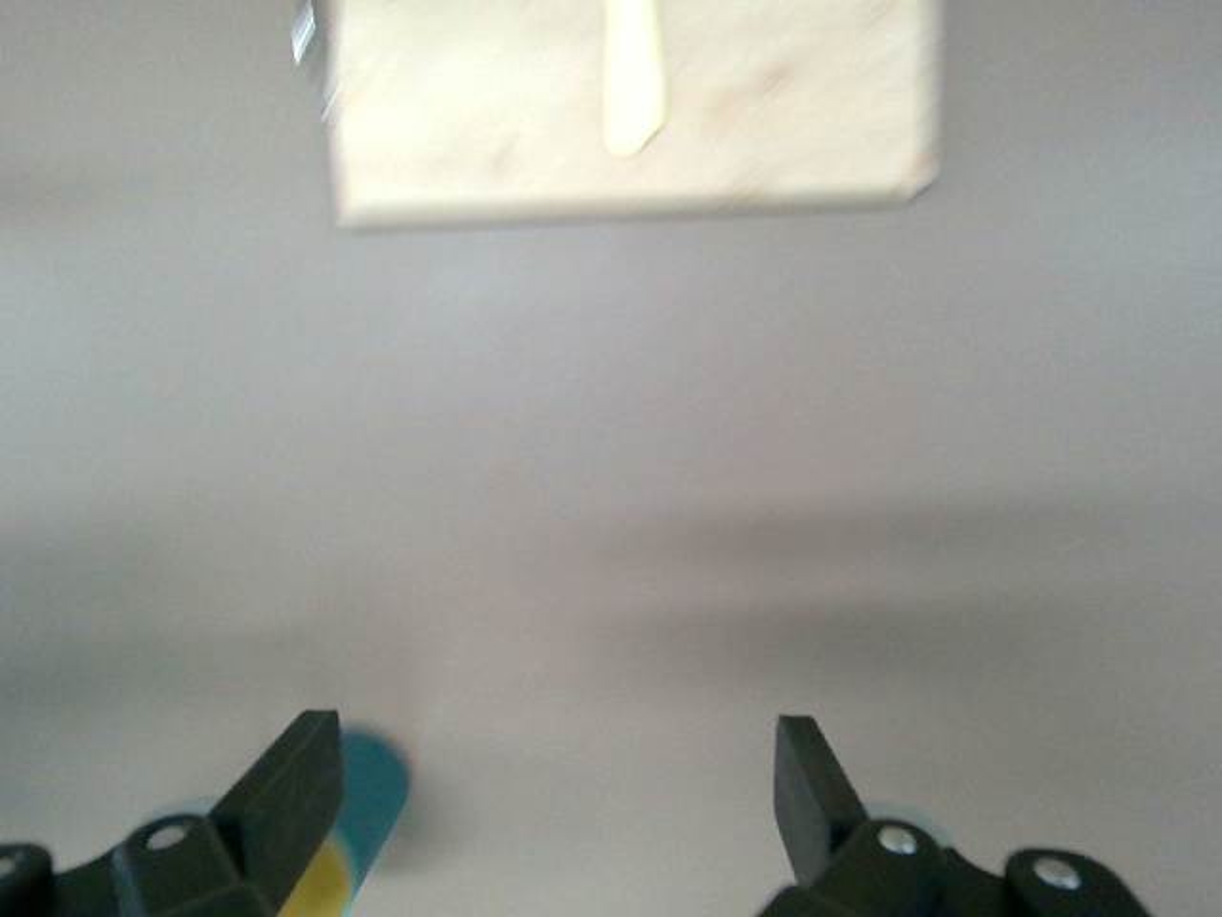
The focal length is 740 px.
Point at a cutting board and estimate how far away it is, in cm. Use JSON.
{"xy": [464, 109], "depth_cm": 42.4}
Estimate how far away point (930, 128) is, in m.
0.414
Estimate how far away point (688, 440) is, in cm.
44.9
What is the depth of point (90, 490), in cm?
48.2
